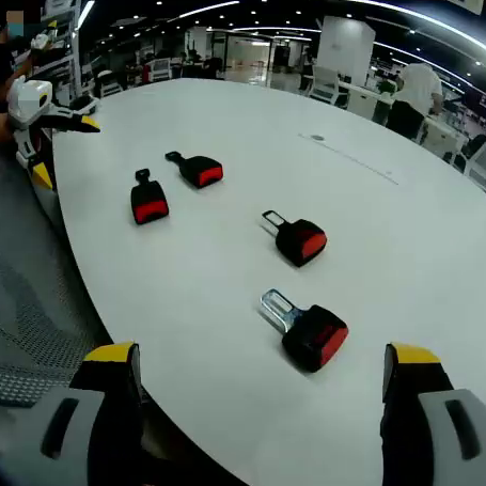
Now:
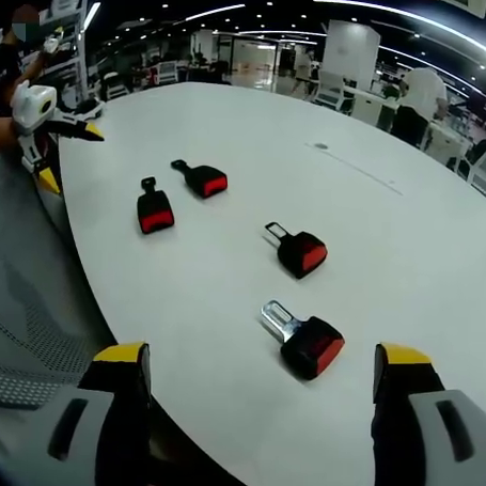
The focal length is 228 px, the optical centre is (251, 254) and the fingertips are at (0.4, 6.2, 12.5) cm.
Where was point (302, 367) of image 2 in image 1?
[305, 359]
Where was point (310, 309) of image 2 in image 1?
[311, 297]
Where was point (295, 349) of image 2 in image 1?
[297, 340]
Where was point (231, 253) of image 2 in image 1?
[227, 242]
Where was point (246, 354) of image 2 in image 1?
[245, 346]
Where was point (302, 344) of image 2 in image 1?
[305, 334]
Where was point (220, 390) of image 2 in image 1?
[218, 385]
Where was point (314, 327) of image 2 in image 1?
[316, 316]
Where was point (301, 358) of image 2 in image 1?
[304, 349]
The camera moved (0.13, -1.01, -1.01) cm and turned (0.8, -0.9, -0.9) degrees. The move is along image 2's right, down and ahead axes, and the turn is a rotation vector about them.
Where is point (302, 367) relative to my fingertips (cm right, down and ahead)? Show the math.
Same point in image 1: (305, 359)
Lens distortion: too large to triangulate
Depth ~ 19.4 cm
Right of the camera ~ 4.9 cm
Down from the camera ~ 10.8 cm
Offset = (right, down, depth) - fingertips = (4.9, 10.8, 19.4) - (0.4, 6.2, 12.5) = (4.5, 4.6, 6.9) cm
Between the fingers? no
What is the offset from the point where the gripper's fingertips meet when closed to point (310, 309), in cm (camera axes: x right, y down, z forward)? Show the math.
Same point in image 1: (311, 297)
Lens distortion: small
Corrected for the turn = (311, 297) rotated by (-0.8, 0.9, 0.9) degrees = (314, 301)
Disparity in y = 301 - 309 = -8 px, too small to triangulate
Depth ~ 25.5 cm
Right of the camera ~ 6.9 cm
Down from the camera ~ 6.4 cm
Offset = (right, down, depth) - fingertips = (6.9, 6.4, 25.5) - (0.4, 6.2, 12.5) = (6.5, 0.2, 13.0) cm
Between the fingers? no
